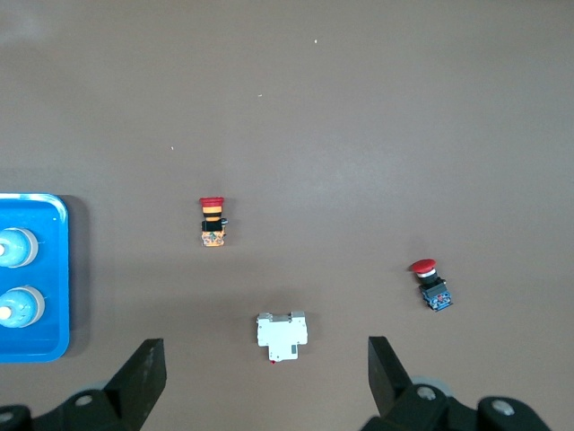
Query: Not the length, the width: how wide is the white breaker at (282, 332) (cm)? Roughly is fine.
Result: About 8 cm
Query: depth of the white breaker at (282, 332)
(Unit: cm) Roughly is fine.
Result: About 54 cm
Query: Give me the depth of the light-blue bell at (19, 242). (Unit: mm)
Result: About 534 mm
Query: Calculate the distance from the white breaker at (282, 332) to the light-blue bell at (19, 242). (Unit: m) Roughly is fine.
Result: About 0.43 m
